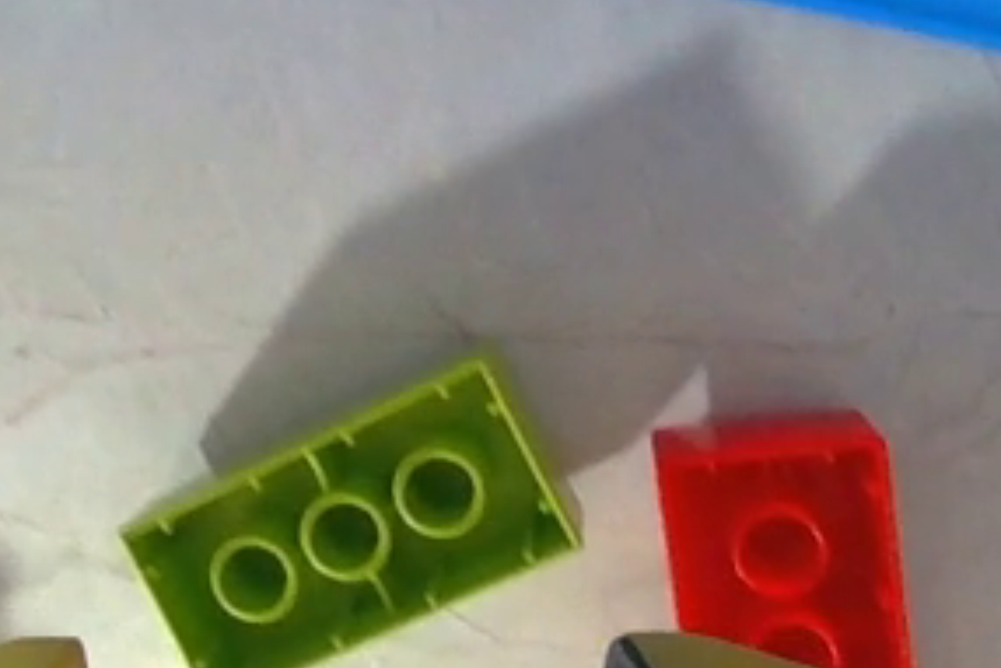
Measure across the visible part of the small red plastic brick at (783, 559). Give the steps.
Actual span: about 3.2 cm
Edges: (669, 573), (898, 546)
Span in the image = sqrt((898 - 669)^2 + (573 - 546)^2) = 231 px
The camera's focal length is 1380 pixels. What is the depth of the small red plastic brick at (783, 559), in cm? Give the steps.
Depth = focal length * actual span / span in the image = 1380 * 3.2 / 231 = 19.1 cm
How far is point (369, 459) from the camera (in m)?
0.210
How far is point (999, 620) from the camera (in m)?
0.210
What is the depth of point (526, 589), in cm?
22.4
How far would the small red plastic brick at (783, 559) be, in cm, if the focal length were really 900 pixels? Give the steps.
Depth = focal length * actual span / span in the image = 900 * 3.2 / 231 = 12.5 cm
